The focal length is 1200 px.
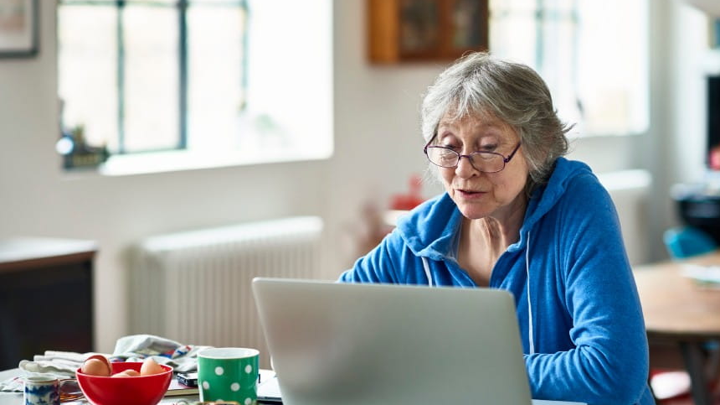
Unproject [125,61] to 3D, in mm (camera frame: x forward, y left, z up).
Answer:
(4485, 873, 523)

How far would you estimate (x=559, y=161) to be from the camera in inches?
84.8

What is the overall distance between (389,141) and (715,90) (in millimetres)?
2195

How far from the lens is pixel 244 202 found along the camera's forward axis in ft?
15.5

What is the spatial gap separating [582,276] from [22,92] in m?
2.36

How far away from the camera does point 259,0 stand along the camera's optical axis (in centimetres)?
501

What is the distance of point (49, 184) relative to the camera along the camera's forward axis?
12.8ft

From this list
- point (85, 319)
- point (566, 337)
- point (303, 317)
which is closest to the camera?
point (303, 317)

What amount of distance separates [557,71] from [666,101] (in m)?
0.85

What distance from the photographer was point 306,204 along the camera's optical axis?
16.4 ft

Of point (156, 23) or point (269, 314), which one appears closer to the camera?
point (269, 314)

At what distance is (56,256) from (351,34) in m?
2.21

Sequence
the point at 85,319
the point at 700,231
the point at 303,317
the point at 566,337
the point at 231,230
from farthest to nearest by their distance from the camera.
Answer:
the point at 700,231 > the point at 231,230 > the point at 85,319 > the point at 566,337 > the point at 303,317

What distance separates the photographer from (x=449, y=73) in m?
2.16

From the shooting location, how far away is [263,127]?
5.03 metres

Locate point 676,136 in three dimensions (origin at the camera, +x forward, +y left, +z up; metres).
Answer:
(7.16, -1.88, 0.39)

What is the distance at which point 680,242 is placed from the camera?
15.6ft

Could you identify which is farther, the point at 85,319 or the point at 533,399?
the point at 85,319

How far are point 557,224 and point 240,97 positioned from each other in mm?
3043

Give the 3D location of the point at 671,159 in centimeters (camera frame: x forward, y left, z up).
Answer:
(718, -186, 26)

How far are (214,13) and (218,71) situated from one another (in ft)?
0.76

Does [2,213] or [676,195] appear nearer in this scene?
[2,213]

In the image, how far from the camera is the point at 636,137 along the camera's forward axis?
7089mm
